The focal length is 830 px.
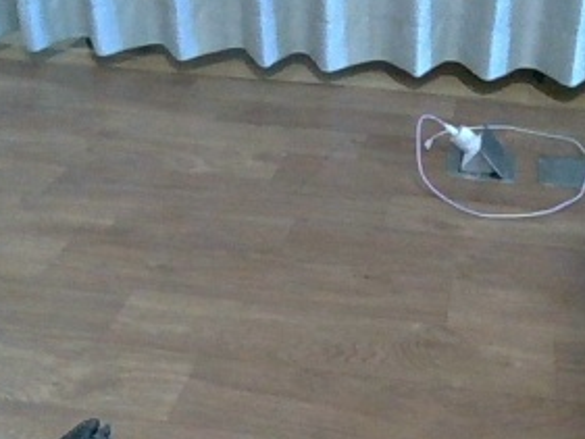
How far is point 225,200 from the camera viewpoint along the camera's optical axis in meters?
1.39

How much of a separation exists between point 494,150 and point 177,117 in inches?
24.58

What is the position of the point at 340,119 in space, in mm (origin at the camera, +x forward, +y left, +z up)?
(1668, -99, 196)

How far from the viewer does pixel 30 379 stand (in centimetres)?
99.5

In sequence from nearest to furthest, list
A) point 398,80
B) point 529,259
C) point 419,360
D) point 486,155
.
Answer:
point 419,360
point 529,259
point 486,155
point 398,80

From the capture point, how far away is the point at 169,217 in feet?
4.39

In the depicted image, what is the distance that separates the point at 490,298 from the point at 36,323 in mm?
598

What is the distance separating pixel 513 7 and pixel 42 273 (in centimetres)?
108.4

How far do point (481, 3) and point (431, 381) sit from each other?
1003 millimetres

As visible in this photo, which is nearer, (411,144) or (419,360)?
(419,360)

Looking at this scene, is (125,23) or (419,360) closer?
(419,360)

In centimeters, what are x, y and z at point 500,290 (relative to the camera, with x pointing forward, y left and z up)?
(112.6, -28.9, -9.8)

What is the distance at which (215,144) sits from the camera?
5.182 ft

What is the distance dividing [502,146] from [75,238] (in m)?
0.78

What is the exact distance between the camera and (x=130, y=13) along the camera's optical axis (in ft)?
6.33

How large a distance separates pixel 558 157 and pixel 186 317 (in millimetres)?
789

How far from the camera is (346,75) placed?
189.2cm

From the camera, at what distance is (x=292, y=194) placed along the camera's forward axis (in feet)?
4.58

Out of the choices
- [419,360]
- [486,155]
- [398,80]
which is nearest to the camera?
[419,360]

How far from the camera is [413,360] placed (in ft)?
3.27

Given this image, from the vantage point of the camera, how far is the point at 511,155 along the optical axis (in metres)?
1.52

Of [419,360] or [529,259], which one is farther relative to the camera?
[529,259]

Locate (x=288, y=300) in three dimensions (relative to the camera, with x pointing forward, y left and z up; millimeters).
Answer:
(1121, 3, -110)
